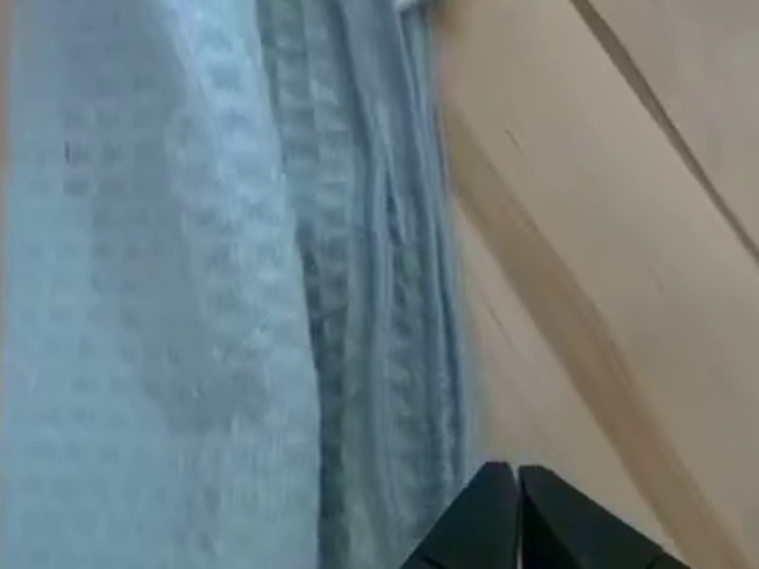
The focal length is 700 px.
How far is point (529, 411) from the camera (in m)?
0.142
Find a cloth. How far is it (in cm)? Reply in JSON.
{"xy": [234, 443], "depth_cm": 13.1}
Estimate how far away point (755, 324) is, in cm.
13.7
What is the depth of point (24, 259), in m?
0.145
